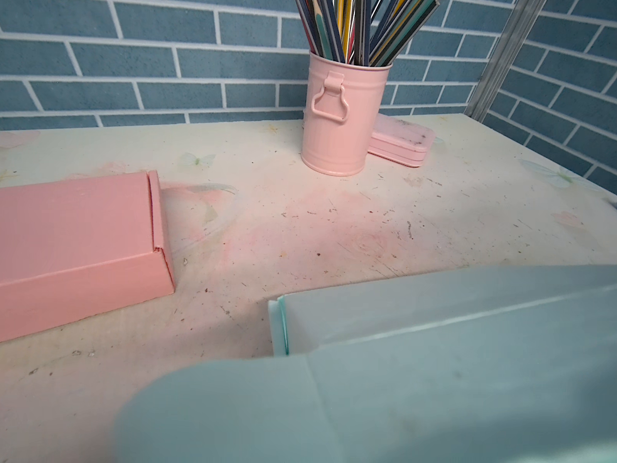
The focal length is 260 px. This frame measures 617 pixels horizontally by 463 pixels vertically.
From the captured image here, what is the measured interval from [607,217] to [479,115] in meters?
0.39

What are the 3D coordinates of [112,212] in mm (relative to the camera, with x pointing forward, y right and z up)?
(193, -148, 13)

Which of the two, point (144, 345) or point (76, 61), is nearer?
point (144, 345)

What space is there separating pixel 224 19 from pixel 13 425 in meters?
0.46

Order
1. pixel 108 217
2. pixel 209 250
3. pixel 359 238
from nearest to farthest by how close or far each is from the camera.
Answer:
pixel 108 217 → pixel 209 250 → pixel 359 238

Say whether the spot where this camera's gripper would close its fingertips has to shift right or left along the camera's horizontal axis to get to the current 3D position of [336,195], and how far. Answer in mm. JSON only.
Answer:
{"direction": "right", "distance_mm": 36}

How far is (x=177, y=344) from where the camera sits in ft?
0.55

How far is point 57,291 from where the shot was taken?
154 millimetres

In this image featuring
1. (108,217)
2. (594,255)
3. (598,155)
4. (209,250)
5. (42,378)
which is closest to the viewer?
(42,378)

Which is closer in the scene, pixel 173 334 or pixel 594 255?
pixel 173 334

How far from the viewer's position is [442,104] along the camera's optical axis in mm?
635

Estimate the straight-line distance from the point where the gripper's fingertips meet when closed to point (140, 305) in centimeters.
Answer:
15.5

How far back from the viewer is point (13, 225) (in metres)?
0.17

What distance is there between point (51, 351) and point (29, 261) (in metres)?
0.06

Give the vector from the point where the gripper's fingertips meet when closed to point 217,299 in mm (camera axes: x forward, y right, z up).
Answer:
(107, -68, 8)

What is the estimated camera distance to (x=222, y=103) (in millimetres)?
453

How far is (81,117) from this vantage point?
0.39 metres

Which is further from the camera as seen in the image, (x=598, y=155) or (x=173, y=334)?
(x=598, y=155)

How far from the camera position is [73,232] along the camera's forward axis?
17.4cm

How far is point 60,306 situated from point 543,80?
2.644 feet

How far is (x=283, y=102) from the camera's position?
489 millimetres

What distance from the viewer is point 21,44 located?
0.33 metres

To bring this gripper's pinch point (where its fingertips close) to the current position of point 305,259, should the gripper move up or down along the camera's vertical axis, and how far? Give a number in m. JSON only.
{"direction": "up", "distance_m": 0.032}

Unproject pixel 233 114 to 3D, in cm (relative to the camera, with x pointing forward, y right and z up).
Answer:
(46.9, -13.2, 19.0)

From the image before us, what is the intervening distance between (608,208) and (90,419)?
610 mm

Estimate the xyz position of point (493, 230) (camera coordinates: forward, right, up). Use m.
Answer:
(0.307, 0.214, -0.001)

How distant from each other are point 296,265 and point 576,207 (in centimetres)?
41.1
